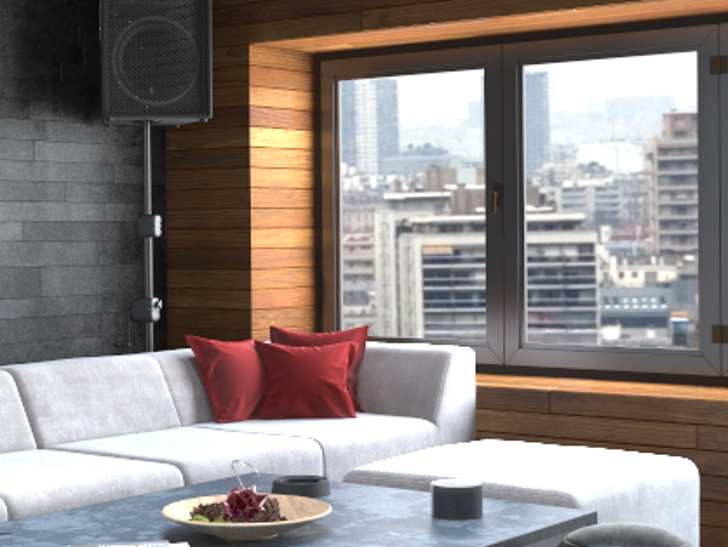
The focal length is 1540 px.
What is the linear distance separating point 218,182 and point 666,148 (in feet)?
6.48

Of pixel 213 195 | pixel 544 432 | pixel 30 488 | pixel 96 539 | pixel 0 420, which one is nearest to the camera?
pixel 96 539

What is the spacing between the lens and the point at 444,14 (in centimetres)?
609

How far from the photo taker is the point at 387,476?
4.47 m

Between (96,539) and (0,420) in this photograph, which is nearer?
(96,539)

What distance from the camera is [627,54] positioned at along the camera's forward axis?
6.14m

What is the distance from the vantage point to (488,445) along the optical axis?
4.95 metres

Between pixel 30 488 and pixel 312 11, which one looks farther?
pixel 312 11

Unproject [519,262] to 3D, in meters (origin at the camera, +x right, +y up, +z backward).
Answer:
(0.65, 0.05, -6.45)

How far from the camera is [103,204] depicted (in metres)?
6.68

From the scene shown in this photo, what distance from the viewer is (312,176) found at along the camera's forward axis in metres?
7.05

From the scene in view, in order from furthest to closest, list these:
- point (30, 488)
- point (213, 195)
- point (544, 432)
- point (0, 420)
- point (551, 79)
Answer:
point (213, 195)
point (551, 79)
point (544, 432)
point (0, 420)
point (30, 488)

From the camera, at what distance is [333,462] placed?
527 centimetres

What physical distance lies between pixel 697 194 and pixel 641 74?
1.75ft

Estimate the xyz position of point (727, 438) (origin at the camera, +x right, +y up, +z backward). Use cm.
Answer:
(127, -57, -545)

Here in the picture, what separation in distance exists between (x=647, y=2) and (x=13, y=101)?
2.56 m

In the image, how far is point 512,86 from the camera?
6.44 meters

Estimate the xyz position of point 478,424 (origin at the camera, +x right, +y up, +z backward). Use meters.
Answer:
(0.44, -0.59, -6.05)

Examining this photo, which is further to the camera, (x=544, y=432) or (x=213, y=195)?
(x=213, y=195)

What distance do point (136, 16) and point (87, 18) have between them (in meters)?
0.45

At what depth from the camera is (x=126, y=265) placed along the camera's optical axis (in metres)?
6.80

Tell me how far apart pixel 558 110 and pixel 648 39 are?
49cm

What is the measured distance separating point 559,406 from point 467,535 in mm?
2305
